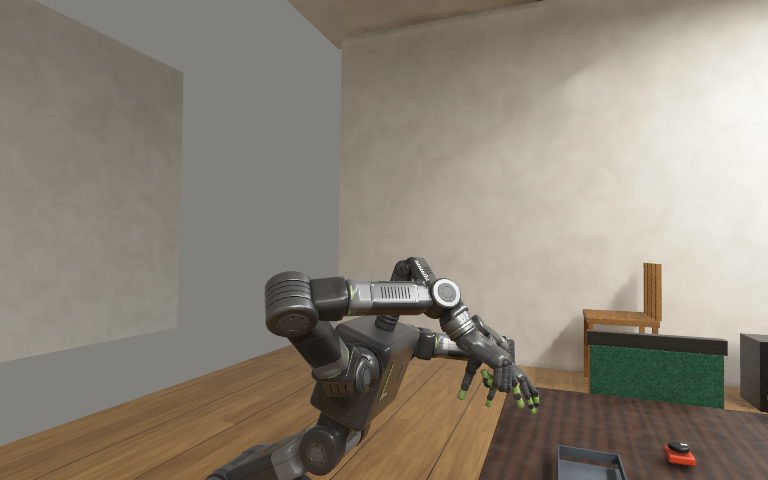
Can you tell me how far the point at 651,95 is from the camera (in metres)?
4.409

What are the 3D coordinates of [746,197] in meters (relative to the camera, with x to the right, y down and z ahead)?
(3.392, -0.398, 4.105)

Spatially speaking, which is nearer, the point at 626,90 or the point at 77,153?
the point at 626,90

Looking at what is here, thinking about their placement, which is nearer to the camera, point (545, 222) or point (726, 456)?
point (726, 456)

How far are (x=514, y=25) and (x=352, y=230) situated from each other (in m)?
3.016

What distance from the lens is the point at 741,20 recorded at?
13.639ft

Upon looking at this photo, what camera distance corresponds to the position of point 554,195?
4711 mm

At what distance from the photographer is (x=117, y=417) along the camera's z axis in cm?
317.9

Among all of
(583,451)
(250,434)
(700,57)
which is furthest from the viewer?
(700,57)

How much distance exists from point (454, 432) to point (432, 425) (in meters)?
0.179

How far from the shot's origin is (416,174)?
5278 mm

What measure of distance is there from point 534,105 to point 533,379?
289.1 centimetres

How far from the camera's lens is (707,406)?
1455 mm

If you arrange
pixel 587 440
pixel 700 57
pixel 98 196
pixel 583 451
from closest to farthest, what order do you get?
1. pixel 583 451
2. pixel 587 440
3. pixel 700 57
4. pixel 98 196

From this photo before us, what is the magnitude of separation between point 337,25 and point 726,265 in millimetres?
4940

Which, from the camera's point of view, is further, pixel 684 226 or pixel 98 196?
pixel 98 196

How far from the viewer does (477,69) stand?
16.564ft

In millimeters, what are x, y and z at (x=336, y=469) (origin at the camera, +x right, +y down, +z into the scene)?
(-267, 1290, 2465)

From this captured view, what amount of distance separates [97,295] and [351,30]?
4.678 meters

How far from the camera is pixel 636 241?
4420 millimetres

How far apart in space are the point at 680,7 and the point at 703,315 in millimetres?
3029

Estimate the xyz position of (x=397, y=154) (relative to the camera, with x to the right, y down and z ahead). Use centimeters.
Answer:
(16.5, -104.7, 537.4)

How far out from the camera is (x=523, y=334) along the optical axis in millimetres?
4786
